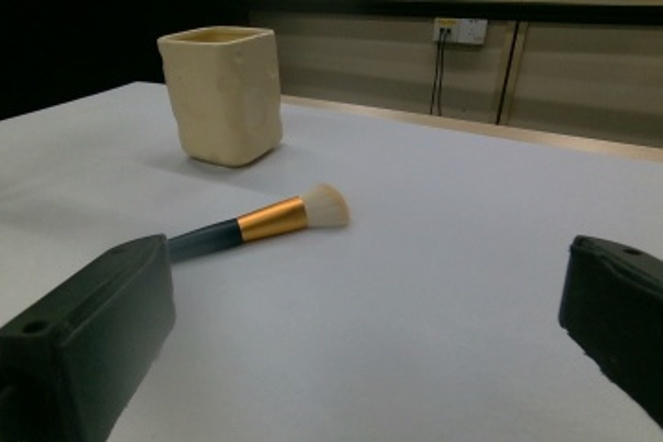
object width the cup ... 9.8 centimeters
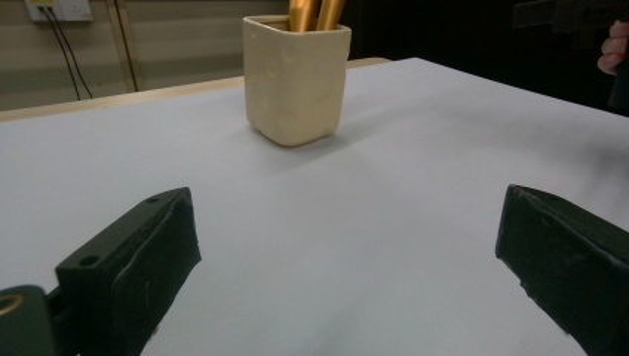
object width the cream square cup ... 9.7 centimeters
